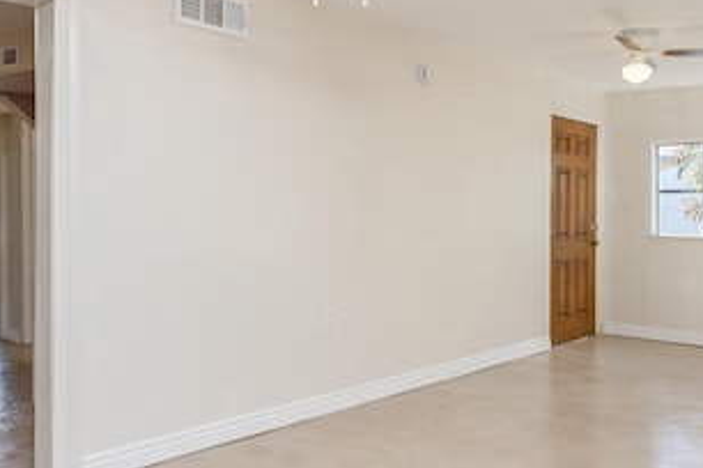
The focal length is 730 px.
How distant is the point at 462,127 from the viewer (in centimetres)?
554

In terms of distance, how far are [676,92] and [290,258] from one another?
15.0ft

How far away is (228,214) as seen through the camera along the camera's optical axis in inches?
158

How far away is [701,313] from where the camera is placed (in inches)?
267

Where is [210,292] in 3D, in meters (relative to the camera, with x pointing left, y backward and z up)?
(0.73, -3.93, -0.30)

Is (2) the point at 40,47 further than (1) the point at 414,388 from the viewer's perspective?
No

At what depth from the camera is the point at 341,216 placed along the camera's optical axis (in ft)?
15.2

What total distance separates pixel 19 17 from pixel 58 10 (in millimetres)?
1833

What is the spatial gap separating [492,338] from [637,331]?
2165 mm

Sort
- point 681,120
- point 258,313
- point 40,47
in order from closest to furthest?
point 40,47, point 258,313, point 681,120

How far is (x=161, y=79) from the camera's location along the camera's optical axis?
12.1 feet

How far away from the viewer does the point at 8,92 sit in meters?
6.03

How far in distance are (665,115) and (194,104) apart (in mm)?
5000

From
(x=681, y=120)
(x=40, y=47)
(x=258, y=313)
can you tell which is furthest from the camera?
(x=681, y=120)

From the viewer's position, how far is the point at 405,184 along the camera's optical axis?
5077 millimetres

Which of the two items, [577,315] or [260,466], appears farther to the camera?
[577,315]

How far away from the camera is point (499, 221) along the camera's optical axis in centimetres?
593

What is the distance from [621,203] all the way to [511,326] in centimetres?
217

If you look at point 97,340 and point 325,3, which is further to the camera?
point 325,3

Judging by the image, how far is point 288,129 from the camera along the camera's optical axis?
14.1ft

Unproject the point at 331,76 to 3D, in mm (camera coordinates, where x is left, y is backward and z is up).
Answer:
(114, -4523, 979)

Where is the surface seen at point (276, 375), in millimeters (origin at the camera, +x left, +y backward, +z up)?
(420, -4291, -807)

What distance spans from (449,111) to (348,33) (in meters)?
1.16
